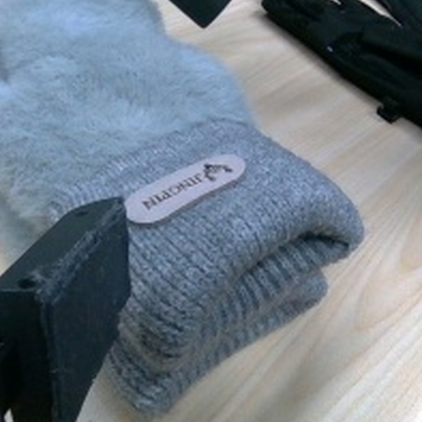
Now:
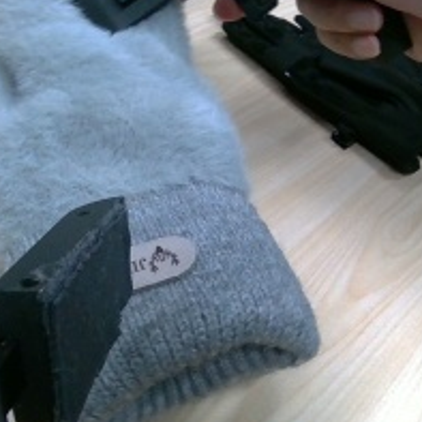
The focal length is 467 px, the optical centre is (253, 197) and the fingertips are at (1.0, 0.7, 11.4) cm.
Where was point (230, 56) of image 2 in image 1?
[269, 33]
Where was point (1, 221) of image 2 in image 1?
[37, 178]
